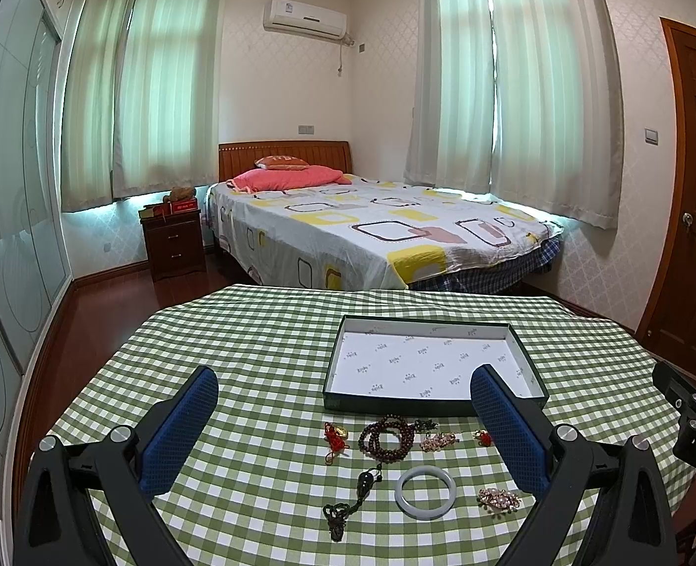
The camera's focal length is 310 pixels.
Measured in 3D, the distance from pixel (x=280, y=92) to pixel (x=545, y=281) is 270 cm.
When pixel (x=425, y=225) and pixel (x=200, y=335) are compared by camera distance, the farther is pixel (x=425, y=225).
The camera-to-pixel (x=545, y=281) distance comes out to 171 cm.
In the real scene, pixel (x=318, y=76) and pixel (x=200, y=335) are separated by 293 cm, point to point.
